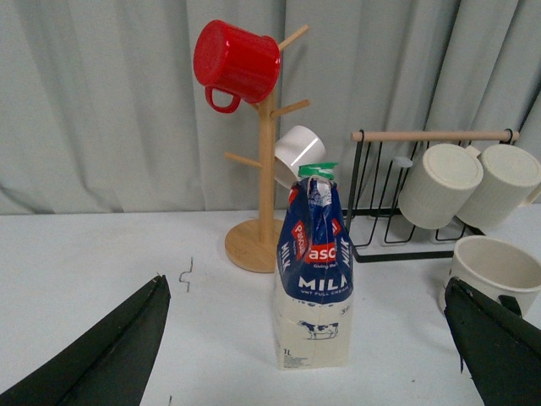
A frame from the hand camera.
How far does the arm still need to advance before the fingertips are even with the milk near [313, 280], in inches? About 5.1 in.
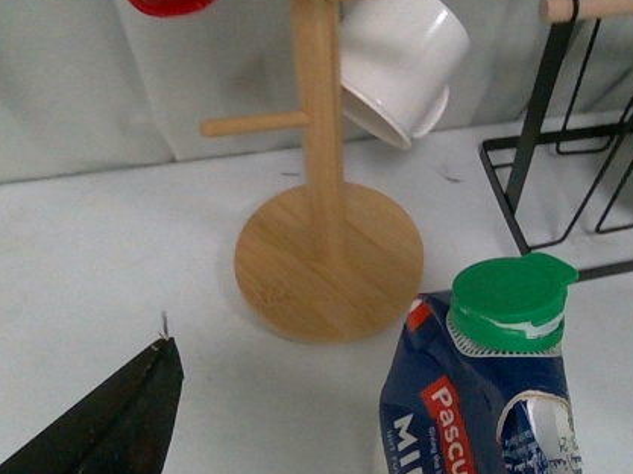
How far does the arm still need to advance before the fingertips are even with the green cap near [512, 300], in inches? About 1.9 in.
